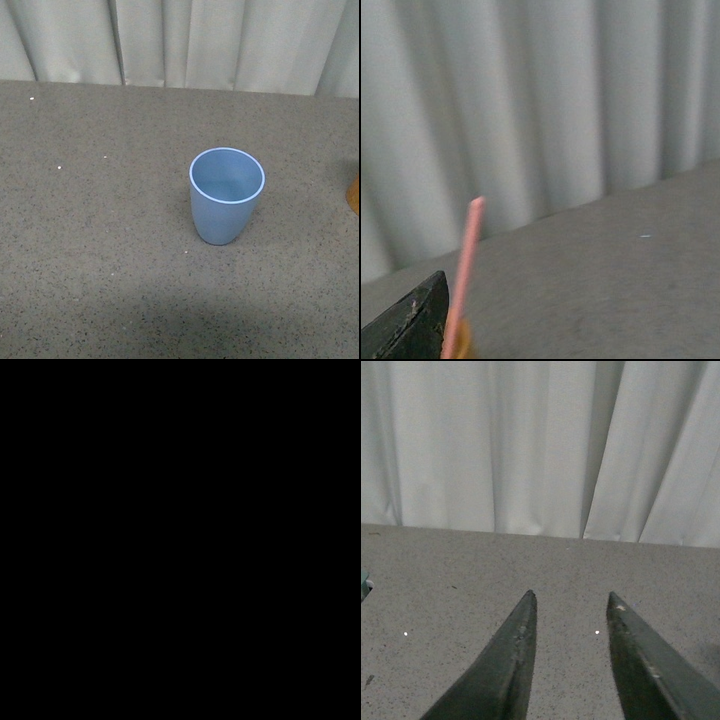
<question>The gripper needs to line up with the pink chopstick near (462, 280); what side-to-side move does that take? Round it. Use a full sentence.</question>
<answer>The arm's lateral step to align the jaws with the pink chopstick near (462, 280) is 9 cm left.</answer>
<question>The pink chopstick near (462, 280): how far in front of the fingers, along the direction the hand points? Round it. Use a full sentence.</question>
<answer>The forward offset of the pink chopstick near (462, 280) from the gripper's fingertips along the gripper's pointing direction is 15 cm.</answer>
